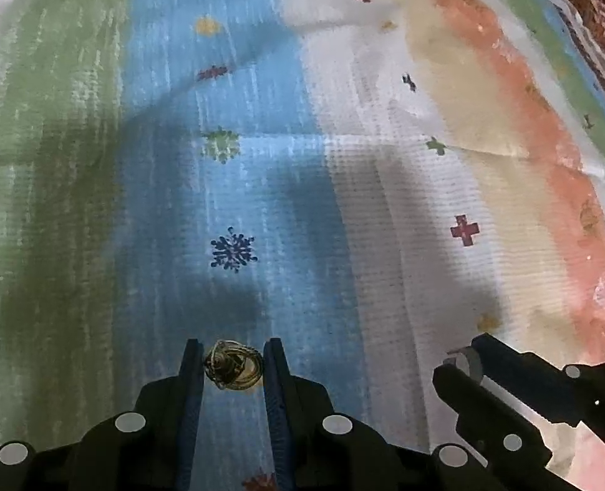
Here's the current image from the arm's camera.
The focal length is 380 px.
[request] Between the spot at (460,202) and the spot at (406,417), which is nearer the lens?
[reply] the spot at (406,417)
[request] how far away is the spot at (509,467) from the camera in this shot
[reply] roughly 9.2 cm
[request] Which sits further from the lens, the spot at (184,135) or the spot at (412,96)?
[reply] the spot at (412,96)
[request] Please determine whether the spot at (348,283) is closer to the camera than the spot at (38,300). (yes/no)
[reply] no
